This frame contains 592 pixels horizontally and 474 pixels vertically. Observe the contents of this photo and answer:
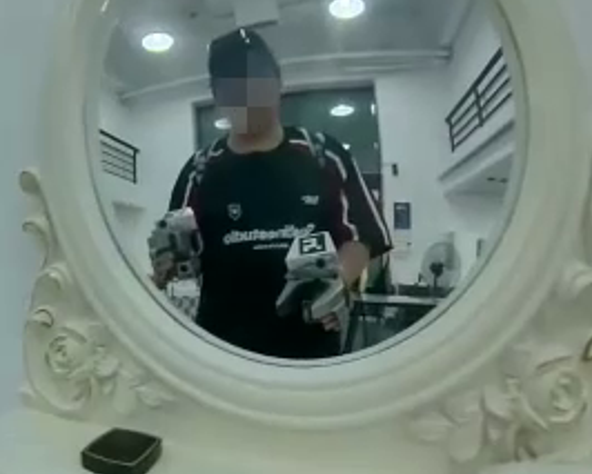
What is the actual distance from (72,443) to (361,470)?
0.308 meters

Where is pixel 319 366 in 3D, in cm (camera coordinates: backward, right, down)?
(-30.3, 2.6, 11.5)

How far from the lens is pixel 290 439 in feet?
0.948

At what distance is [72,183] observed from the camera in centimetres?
32.1

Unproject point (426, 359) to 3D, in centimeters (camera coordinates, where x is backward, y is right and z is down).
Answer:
(-27.8, 11.2, 9.4)

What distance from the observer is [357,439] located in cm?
28.6

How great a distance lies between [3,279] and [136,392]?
0.924 ft

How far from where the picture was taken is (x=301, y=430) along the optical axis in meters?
0.284

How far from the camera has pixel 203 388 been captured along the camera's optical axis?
288 millimetres

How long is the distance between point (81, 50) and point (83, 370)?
38.5 centimetres

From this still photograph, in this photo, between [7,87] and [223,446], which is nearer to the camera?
[223,446]

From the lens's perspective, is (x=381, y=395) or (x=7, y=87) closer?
(x=381, y=395)

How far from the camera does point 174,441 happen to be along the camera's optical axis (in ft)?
0.961

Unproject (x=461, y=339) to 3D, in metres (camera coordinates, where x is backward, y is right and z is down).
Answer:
(-0.277, 0.139, 0.075)

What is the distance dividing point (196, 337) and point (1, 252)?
330mm

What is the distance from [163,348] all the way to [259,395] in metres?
0.103

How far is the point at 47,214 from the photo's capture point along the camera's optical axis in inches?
12.55

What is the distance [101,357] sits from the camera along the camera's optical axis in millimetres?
308

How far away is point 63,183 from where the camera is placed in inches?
12.48
